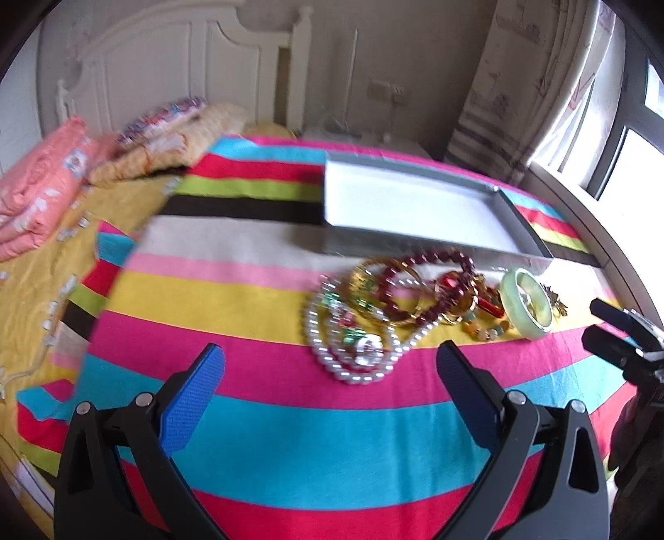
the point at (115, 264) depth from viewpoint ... 14 inches
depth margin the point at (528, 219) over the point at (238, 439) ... 10 inches
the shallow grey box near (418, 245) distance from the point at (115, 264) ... 19 inches
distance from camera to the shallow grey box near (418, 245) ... 9 inches
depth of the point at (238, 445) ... 5 inches
